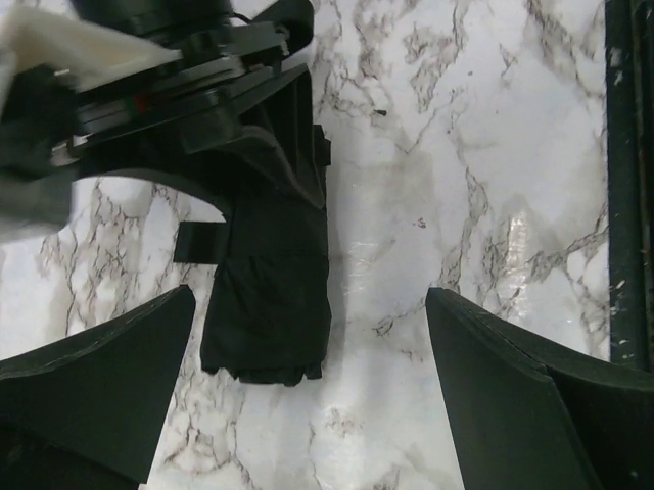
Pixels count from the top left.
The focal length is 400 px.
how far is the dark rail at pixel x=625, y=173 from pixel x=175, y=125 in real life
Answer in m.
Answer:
0.255 meters
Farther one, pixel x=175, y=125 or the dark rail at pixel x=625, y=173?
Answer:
the dark rail at pixel x=625, y=173
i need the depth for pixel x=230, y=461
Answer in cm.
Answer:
23.7 centimeters
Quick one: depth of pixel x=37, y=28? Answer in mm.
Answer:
86 millimeters
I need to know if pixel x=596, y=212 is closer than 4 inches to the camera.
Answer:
no
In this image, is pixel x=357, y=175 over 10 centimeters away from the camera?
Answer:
yes
